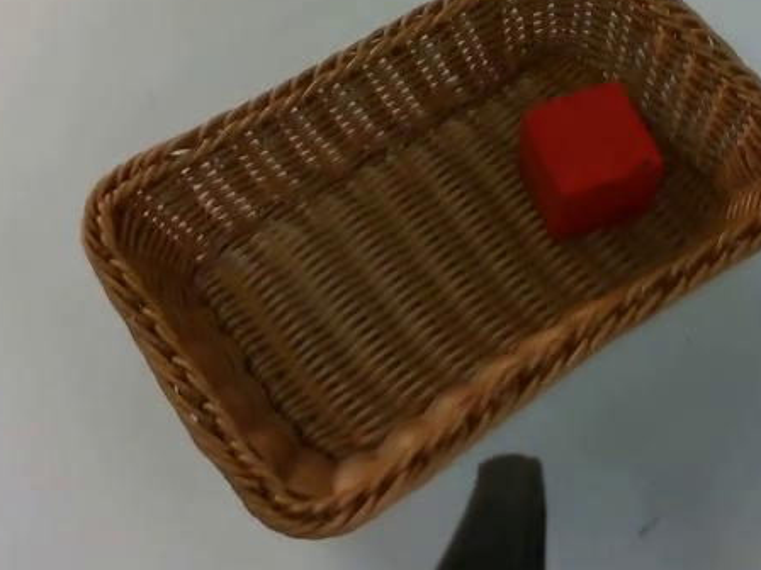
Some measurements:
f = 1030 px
Query: Whats the length of the whole basket at pixel x=340, y=285
Result: 30.4 cm
Query: how wide the red cube at pixel x=588, y=155 is?
Result: 6.4 cm
Query: Compute the depth of the whole basket at pixel x=340, y=285 in camera coordinates.
Result: 50.1 cm
Query: What's the distance from my viewpoint to the red cube at pixel x=588, y=155?
Result: 47.2 cm
Query: Now find how far the whole basket at pixel x=340, y=285 is from the red cube at pixel x=588, y=155.
Result: 13.6 cm
